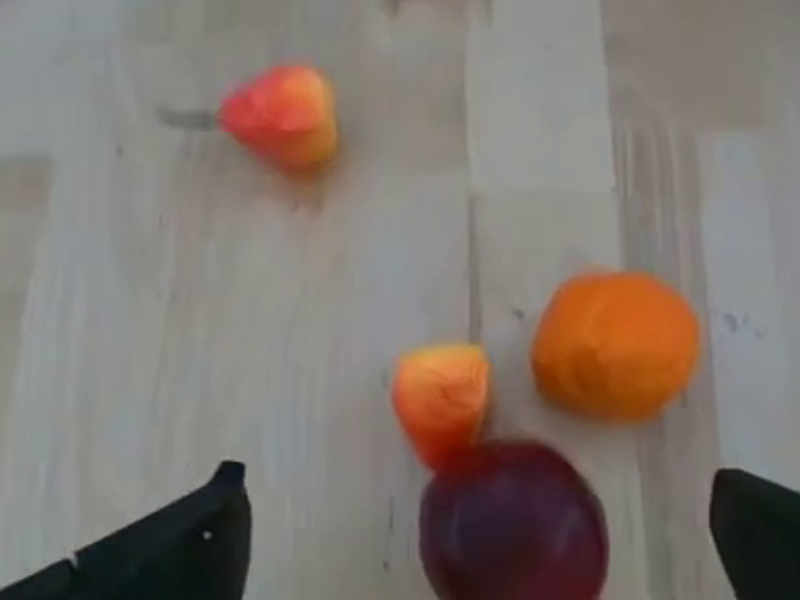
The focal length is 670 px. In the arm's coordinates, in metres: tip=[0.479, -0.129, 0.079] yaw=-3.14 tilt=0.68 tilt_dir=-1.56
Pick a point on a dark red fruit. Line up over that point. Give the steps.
Dark red fruit: pixel (514, 547)
Going straight down, the gripper lands at: (466, 522)
Error right in the picture ~ 0.010 m
Error up in the picture ~ -0.005 m
Picture right, in the arm's axes = (cos(yaw), sin(yaw)) = (cos(-3.14), sin(-3.14)) = (-1.000, -0.002)
Picture up, in the arm's axes = (-sin(yaw), cos(yaw)) = (0.002, -1.000)
Move = error right * picture right + error up * picture up = 0.010 * (-1.000, -0.002) + (-0.005) * (0.002, -1.000) = (-0.010, 0.005) m
Goal = tip + move = (0.479, -0.129) + (-0.010, 0.005) = (0.469, -0.124) m
Distance to move = sqrt((-0.010)**2 + 0.005**2) = 0.011 m
Already lined up (within 0.02 m)? 0.011 < 0.02, so yes
